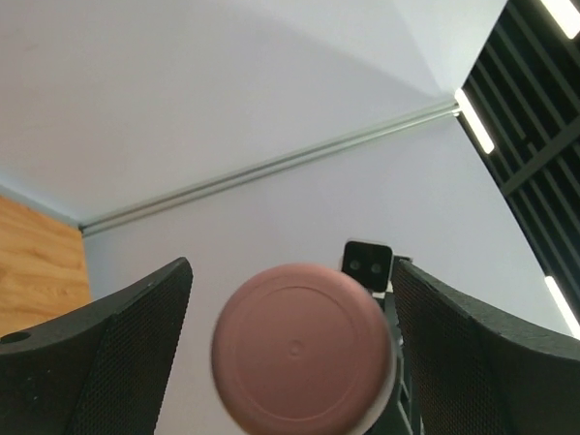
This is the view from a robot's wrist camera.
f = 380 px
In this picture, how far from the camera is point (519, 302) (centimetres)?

77cm

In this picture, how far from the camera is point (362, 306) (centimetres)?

11cm

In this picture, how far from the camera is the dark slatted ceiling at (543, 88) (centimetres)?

199cm

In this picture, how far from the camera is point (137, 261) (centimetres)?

87cm

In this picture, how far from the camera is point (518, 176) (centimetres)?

238cm

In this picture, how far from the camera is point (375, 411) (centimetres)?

10cm

